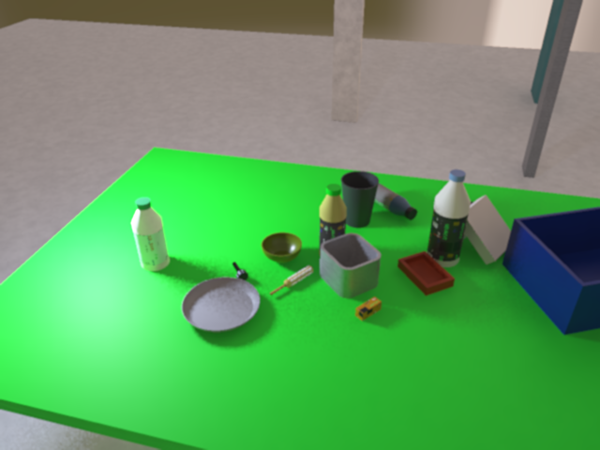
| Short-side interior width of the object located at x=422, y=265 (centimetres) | 5.2 |
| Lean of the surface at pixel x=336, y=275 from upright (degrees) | 0 |
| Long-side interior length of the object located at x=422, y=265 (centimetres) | 8.6 |
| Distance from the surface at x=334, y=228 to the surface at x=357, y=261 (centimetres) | 9.2 |
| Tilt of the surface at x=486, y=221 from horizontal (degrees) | 42 |
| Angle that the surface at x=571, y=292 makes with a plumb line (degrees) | 0 |
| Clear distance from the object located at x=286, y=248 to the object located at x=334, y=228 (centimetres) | 3.9 |
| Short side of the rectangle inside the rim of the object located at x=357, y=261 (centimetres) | 8.3 |
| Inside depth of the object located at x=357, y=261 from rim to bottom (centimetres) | 6.7 |
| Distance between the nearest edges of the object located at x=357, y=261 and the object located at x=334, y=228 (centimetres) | 1.1 |
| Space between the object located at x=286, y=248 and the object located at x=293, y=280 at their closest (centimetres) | 3.2 |
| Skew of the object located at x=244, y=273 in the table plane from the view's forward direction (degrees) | 27 |
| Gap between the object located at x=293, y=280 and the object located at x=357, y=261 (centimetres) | 1.5 |
